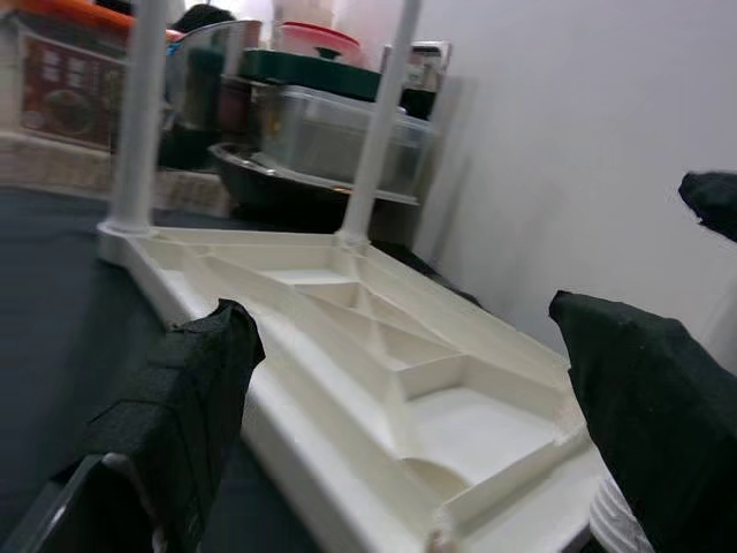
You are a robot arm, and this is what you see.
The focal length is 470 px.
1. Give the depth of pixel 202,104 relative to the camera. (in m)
1.030
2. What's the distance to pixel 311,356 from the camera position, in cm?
37.3
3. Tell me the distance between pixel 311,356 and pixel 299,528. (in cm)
15.3
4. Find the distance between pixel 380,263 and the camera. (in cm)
63.2
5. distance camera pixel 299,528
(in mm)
234
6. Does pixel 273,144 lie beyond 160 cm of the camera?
No
